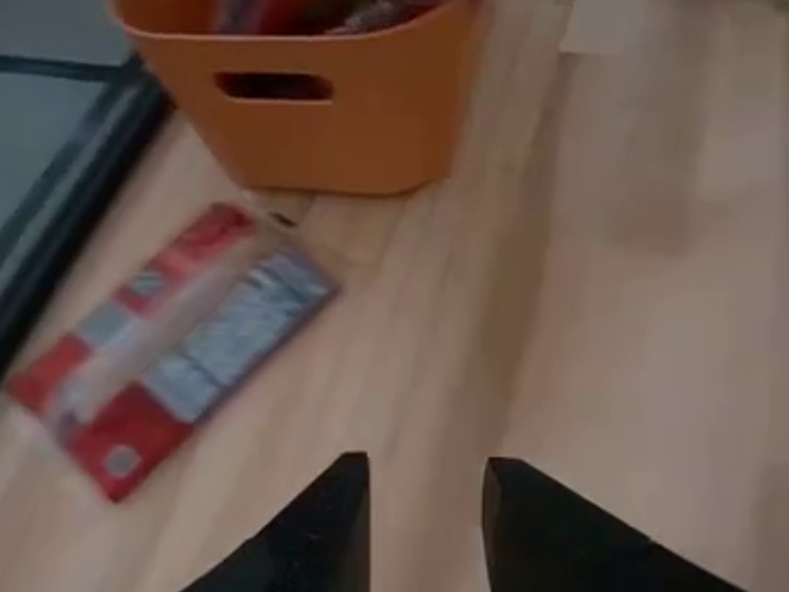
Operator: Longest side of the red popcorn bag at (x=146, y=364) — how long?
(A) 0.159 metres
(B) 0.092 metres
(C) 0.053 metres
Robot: (A) 0.159 metres
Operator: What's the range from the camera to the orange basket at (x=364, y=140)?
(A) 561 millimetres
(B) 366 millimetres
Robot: (B) 366 millimetres
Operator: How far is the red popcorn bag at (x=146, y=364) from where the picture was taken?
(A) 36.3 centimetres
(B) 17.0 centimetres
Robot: (A) 36.3 centimetres
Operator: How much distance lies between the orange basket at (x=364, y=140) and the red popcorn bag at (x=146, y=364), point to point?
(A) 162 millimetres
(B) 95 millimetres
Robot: (A) 162 millimetres
